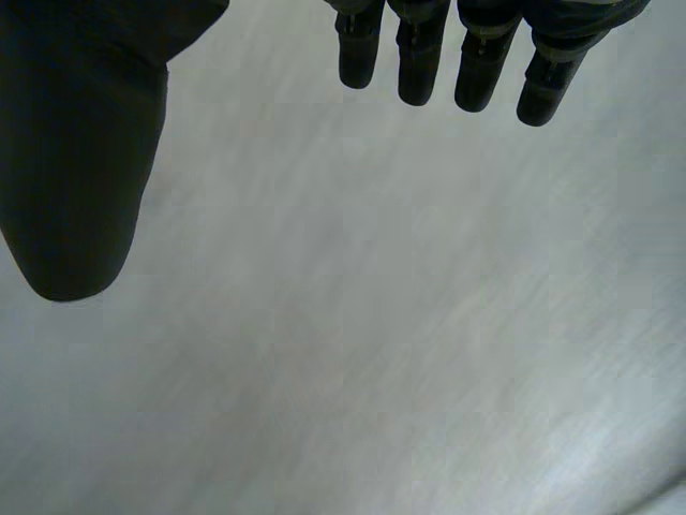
Prompt: I need to know which is nearer the camera, the spot at x=617, y=442 or the spot at x=631, y=327.
Response: the spot at x=631, y=327

Prompt: In this picture, how far from the camera is the spot at x=221, y=27?
Response: 516 mm

Prompt: what depth is the spot at x=468, y=491 at
Response: 1215 mm

Prompt: How far would I have to move to get from the spot at x=448, y=89 to the spot at x=280, y=60 in a straight line?
Response: 268 mm

